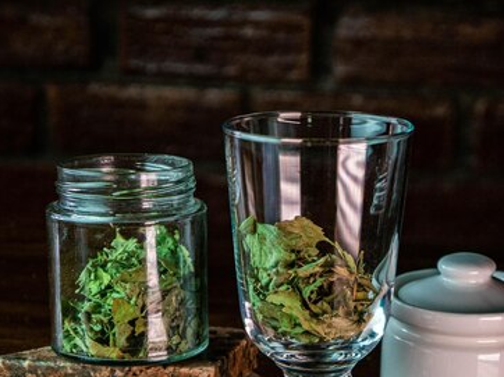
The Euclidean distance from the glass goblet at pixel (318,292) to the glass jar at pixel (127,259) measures 10.2 cm.
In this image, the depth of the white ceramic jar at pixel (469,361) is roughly 88.9 cm.
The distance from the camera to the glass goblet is 83.5 cm.
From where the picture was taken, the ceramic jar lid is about 90.9 cm away.
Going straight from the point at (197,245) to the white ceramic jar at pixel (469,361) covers 13.4 cm.
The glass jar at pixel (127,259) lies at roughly 89.2 cm from the camera.
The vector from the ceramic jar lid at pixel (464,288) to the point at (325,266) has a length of 10.0 cm.
